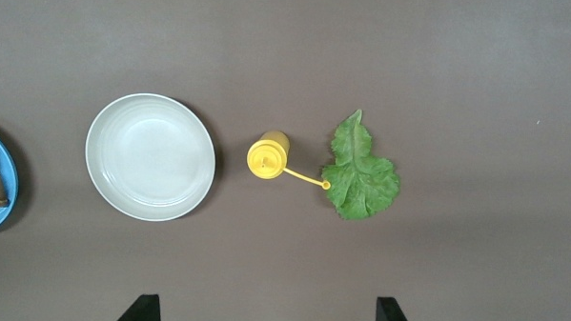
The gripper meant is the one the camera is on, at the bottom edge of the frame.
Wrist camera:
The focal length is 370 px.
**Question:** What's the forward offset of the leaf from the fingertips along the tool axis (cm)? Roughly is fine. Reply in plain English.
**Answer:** For the fingertips to be even with the leaf, the arm must advance 41 centimetres.

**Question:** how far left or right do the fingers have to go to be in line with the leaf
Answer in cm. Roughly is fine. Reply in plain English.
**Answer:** The arm's lateral step to align the jaws with the leaf is 12 centimetres right.

